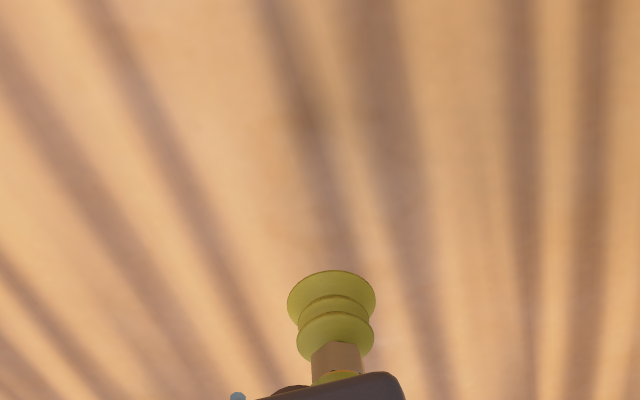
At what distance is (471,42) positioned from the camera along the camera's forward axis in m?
0.175

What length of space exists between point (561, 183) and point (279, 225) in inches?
5.02

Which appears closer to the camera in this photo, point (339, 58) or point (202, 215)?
point (339, 58)

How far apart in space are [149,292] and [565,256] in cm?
20.6

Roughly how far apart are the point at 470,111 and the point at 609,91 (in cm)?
5.6

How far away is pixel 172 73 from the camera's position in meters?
0.174

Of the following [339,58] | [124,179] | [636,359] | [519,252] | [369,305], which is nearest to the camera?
[369,305]

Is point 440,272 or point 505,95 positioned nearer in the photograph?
point 505,95

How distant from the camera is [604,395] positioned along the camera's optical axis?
0.299 m

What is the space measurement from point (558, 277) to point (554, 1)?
13.8 cm

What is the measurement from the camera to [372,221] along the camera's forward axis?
0.216m

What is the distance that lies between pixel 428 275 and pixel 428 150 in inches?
2.76

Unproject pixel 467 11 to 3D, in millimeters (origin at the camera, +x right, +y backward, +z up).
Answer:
(53, -169, 67)

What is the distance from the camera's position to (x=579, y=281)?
244 millimetres

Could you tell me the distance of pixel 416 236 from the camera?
0.222m

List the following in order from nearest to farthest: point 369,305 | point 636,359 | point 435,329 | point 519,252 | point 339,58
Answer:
point 369,305
point 339,58
point 519,252
point 435,329
point 636,359

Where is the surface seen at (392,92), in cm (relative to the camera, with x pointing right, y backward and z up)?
(2.8, -18.3, 4.2)

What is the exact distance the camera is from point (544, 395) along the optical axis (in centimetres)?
29.5

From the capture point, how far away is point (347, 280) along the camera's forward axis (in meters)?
0.126

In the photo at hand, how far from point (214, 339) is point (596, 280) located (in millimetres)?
202

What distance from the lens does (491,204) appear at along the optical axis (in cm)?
21.4

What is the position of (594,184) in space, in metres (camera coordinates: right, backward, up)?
(0.123, -0.212, 0.007)

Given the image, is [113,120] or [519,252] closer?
[113,120]
